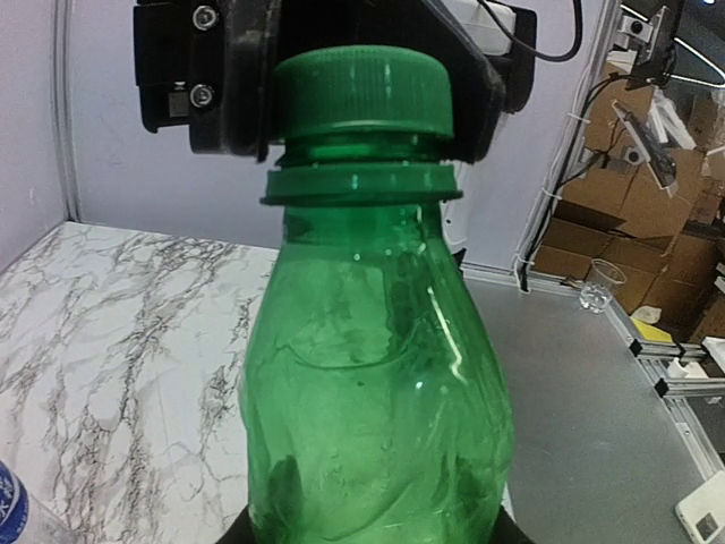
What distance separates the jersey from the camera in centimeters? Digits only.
No jersey visible.
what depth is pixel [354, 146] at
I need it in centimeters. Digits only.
5.9
